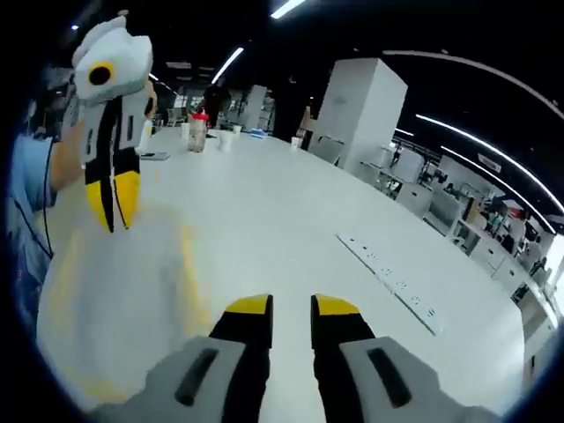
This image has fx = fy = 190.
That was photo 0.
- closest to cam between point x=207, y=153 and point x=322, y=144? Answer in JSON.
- {"value": "point x=207, y=153"}
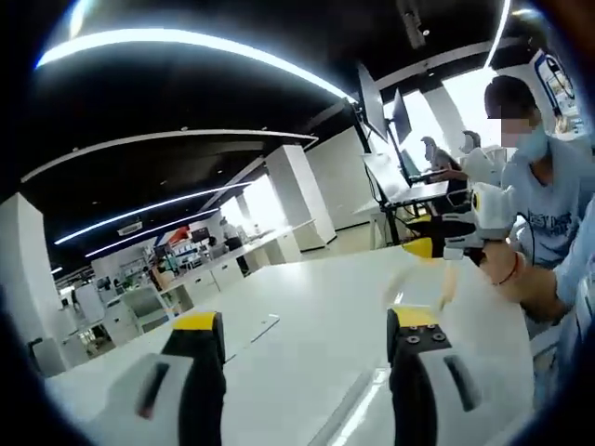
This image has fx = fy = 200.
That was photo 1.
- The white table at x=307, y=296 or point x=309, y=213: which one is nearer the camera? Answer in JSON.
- {"value": "white table at x=307, y=296"}
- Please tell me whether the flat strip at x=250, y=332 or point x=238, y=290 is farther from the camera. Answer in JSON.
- {"value": "point x=238, y=290"}
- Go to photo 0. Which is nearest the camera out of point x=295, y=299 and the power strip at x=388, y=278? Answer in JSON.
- {"value": "point x=295, y=299"}
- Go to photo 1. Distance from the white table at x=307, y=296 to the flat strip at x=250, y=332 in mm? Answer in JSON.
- {"value_mm": 213}
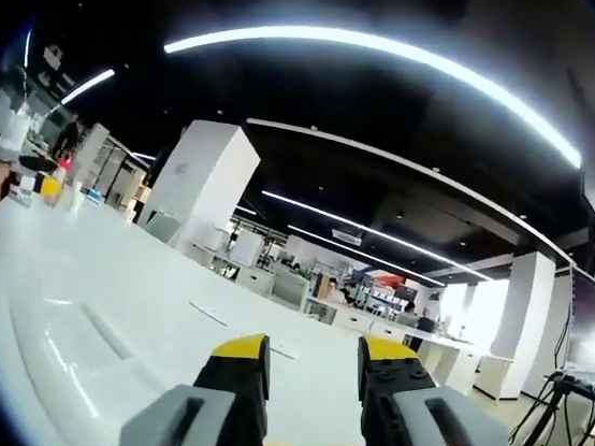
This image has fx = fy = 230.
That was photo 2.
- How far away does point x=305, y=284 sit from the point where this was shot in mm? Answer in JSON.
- {"value_mm": 2194}
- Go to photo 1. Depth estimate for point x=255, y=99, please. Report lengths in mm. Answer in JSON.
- {"value_mm": 2664}
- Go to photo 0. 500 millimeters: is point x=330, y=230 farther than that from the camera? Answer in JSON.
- {"value": false}
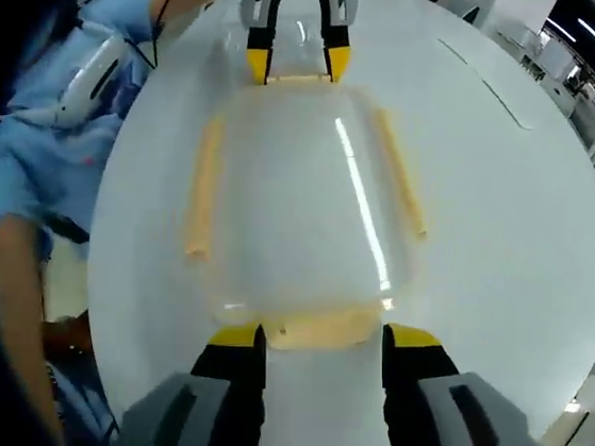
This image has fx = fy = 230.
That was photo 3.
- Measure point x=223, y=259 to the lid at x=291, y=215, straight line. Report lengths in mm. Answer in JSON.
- {"value_mm": 52}
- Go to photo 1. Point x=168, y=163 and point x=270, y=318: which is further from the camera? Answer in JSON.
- {"value": "point x=168, y=163"}
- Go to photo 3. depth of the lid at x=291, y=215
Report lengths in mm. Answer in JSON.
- {"value_mm": 146}
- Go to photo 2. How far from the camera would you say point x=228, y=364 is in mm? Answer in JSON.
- {"value_mm": 74}
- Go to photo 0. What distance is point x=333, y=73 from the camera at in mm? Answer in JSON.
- {"value_mm": 2884}
